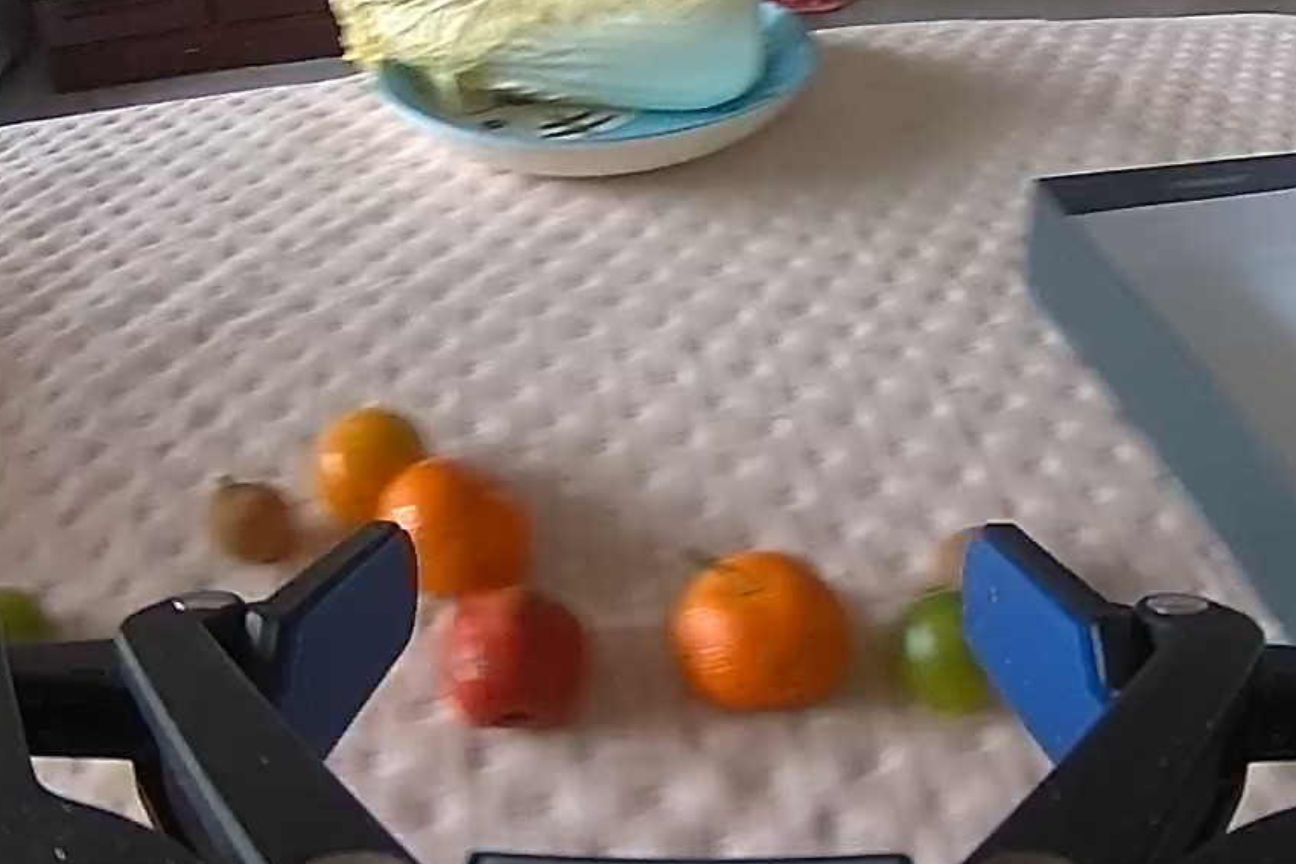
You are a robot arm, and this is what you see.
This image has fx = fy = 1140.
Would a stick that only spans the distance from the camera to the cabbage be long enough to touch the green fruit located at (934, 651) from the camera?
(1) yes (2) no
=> 1
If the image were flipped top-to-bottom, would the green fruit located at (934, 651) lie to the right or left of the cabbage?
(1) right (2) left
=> 1
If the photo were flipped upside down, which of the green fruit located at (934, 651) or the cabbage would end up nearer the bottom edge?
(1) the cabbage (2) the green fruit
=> 1
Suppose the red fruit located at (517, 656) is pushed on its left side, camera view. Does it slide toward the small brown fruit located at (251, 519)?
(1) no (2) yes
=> 1
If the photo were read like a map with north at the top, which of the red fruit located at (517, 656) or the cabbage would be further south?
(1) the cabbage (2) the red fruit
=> 2
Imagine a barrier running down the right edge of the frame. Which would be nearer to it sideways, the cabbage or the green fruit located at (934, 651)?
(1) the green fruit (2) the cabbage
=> 1
